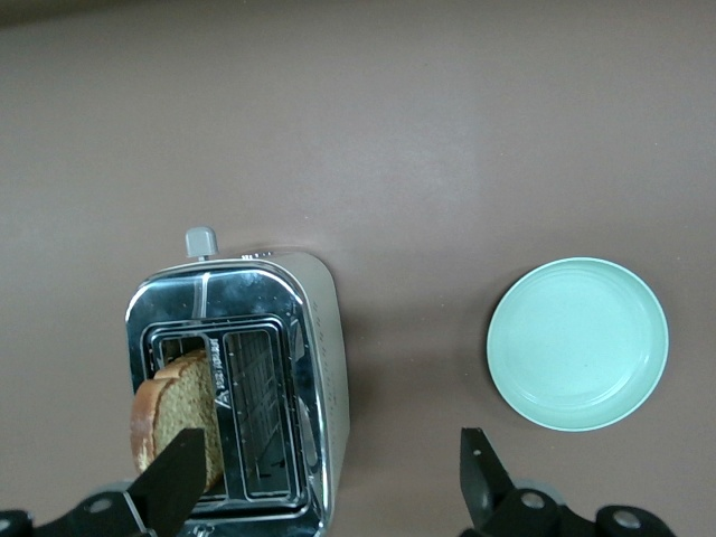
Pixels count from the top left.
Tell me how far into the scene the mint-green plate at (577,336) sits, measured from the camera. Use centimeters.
49.7cm

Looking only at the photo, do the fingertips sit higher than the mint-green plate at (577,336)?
nope

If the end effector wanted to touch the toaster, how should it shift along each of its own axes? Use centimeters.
6.6cm to the left; 1.5cm up; 16.7cm forward

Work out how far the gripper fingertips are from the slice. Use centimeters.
20.5cm

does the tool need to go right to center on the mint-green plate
yep

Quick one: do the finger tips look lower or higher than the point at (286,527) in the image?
higher

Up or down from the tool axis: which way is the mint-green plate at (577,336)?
down

